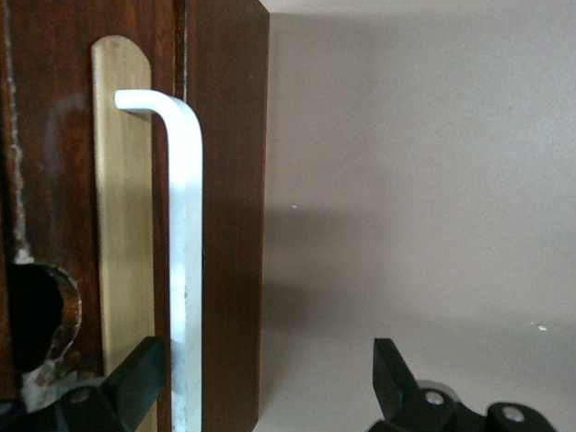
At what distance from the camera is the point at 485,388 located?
247 millimetres

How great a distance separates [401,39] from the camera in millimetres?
245

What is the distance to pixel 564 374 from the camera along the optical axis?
23.0cm

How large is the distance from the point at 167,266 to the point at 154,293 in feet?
0.046

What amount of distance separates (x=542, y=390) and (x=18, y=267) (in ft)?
0.992

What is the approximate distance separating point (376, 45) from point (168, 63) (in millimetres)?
152

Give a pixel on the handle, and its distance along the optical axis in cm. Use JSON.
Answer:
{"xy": [185, 255], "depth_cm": 13.7}

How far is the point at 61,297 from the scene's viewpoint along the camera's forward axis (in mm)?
130

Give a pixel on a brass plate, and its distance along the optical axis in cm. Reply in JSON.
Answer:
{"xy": [123, 200], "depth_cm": 14.4}

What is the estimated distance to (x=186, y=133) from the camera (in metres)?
0.131

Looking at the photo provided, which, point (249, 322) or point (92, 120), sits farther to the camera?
point (249, 322)

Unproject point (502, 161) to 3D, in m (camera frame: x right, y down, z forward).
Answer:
(0.140, -0.036, 0.231)

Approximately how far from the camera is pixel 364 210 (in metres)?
0.265

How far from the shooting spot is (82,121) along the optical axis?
0.417ft

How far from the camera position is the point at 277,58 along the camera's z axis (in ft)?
0.908

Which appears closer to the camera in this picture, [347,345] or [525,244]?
[525,244]

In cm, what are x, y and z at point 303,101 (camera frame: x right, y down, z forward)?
(1.2, -8.7, 27.3)

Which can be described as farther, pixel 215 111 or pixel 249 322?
pixel 249 322

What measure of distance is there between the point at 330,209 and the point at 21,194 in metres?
0.200
